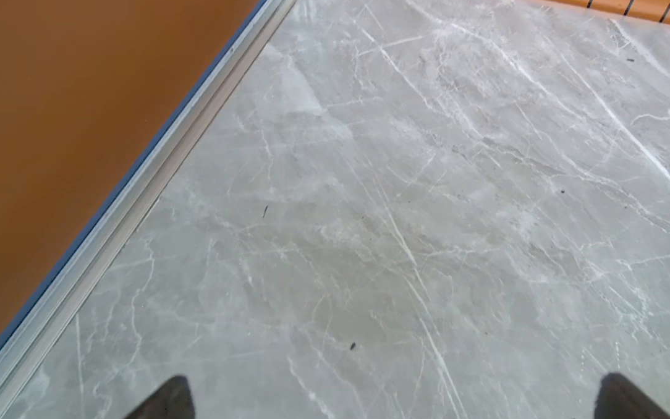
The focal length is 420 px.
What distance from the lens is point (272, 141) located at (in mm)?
331

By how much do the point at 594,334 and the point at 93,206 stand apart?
1.209ft

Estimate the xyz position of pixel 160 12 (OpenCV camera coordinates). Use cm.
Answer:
(-14.4, -15.7, 36.3)

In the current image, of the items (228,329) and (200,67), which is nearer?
(228,329)

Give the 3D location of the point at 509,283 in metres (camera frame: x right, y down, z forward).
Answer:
(0.110, 0.043, 0.253)

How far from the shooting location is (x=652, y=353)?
22.2cm

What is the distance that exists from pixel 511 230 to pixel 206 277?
200 millimetres

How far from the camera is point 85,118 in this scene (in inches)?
13.07

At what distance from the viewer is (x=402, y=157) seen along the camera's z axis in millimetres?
309

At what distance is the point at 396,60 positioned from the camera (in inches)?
14.06

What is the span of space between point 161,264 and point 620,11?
1.551 ft

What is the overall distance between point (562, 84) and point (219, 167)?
28.5cm

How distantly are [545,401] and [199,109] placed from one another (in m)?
0.333

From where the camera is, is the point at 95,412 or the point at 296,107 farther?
the point at 296,107

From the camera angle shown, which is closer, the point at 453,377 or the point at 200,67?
the point at 453,377

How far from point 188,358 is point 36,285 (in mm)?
144

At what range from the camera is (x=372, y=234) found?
0.283 metres

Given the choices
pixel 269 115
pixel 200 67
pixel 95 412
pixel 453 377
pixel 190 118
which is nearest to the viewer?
pixel 453 377

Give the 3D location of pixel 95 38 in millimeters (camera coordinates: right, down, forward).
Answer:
(-168, -116, 318)

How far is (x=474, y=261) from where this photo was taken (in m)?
0.264

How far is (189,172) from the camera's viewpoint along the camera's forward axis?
0.328 metres

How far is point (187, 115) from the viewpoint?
391 mm

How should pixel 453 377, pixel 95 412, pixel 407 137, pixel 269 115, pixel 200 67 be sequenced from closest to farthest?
pixel 453 377
pixel 95 412
pixel 407 137
pixel 269 115
pixel 200 67
